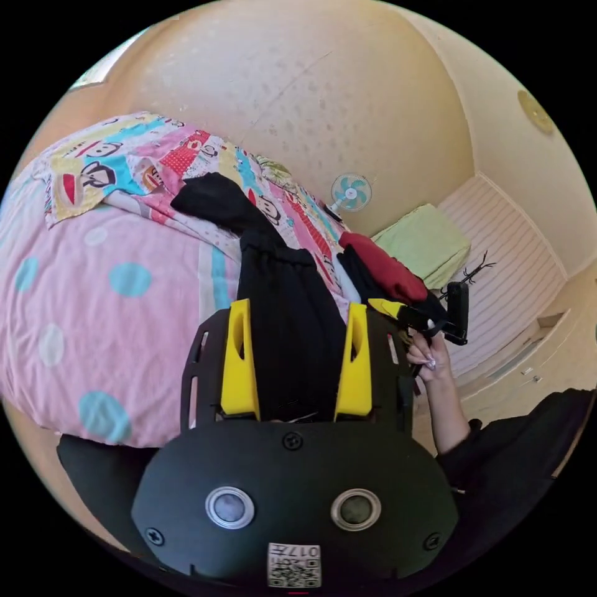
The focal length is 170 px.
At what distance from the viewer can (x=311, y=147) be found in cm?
114.5

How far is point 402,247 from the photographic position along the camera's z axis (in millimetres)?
1907

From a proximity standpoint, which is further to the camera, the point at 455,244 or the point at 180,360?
the point at 455,244

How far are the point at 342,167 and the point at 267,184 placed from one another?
0.957 meters

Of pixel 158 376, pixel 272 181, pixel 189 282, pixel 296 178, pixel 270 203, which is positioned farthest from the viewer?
pixel 296 178

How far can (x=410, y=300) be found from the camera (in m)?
0.507

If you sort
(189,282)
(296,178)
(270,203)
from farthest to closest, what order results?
(296,178) > (270,203) > (189,282)

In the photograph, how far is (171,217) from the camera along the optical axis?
0.252 m

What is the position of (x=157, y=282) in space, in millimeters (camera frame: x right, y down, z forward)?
(-197, -28, 189)

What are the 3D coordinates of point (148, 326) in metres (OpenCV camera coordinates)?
(-0.181, 0.028, 0.157)

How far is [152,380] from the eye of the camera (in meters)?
0.135

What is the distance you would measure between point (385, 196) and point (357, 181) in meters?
0.664

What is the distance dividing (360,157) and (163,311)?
1903 mm

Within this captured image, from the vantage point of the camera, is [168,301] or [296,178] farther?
[296,178]

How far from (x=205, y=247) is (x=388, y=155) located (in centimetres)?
197.1

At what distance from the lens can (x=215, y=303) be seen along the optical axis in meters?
0.241

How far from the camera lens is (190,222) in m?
0.282

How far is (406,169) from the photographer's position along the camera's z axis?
1388 mm

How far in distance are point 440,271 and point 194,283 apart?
2266 millimetres

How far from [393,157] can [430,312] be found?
1741 millimetres

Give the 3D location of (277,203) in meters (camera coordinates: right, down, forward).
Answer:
(-0.120, -0.466, 0.742)

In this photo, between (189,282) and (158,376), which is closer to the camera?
(158,376)

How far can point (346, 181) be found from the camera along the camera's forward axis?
128.8 centimetres
